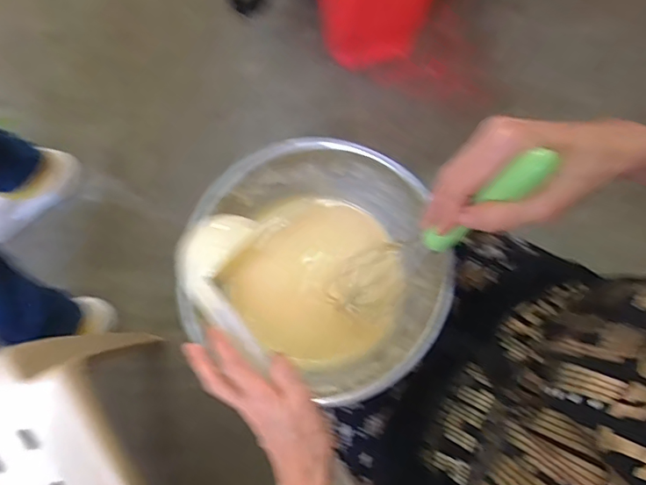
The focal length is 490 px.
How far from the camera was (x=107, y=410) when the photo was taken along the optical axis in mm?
924

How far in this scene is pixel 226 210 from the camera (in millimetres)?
526

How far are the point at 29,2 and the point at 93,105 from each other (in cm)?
47.3

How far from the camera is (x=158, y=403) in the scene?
3.194 feet

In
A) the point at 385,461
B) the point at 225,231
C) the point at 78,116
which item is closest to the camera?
the point at 225,231

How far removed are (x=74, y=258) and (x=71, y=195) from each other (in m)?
0.157

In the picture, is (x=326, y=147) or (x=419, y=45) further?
(x=419, y=45)

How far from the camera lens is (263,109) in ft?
3.854

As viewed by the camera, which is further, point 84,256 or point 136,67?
point 136,67

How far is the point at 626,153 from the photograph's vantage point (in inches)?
12.05

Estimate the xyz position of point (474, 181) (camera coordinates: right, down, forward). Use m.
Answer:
(0.098, -0.039, 0.319)

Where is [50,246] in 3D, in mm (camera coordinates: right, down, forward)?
(-597, 10, 1081)

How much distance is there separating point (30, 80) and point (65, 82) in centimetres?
9.5

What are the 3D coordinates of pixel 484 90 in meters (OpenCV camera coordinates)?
(0.395, -0.371, 1.203)

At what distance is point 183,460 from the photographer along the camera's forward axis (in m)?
0.956

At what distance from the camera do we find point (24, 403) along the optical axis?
0.609 metres

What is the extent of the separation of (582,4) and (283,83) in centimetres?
84.8

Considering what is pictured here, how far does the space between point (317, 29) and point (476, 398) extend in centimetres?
105.5

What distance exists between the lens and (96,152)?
3.790ft

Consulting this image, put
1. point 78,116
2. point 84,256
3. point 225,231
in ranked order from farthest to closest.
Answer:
point 78,116, point 84,256, point 225,231

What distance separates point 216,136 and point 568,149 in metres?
0.973

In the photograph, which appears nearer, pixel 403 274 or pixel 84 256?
pixel 403 274

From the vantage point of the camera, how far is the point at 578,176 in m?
0.301
